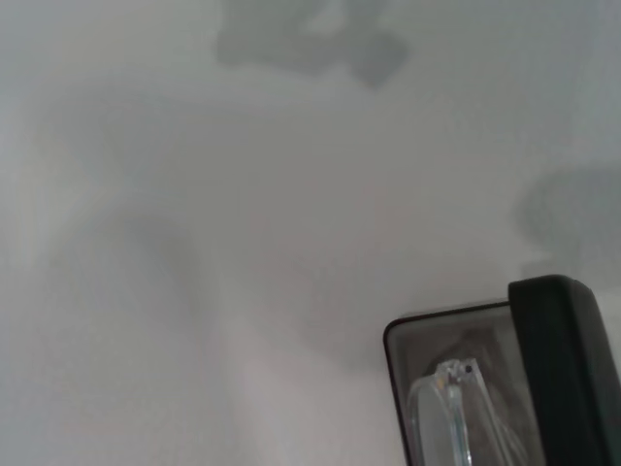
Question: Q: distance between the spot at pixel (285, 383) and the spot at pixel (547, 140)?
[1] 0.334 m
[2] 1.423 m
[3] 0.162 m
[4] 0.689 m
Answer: [3]

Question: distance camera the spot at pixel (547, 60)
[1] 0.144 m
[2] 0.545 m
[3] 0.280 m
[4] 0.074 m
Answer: [3]

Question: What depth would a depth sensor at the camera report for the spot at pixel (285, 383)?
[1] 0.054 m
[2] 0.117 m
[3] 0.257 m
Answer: [3]

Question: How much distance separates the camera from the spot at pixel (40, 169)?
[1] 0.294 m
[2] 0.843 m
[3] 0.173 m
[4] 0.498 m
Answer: [1]

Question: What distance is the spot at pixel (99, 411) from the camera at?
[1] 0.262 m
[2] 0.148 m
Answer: [1]

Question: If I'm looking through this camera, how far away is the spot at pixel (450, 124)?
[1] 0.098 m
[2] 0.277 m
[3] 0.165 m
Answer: [2]

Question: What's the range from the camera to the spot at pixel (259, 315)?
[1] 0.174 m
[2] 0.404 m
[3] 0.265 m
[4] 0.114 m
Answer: [3]

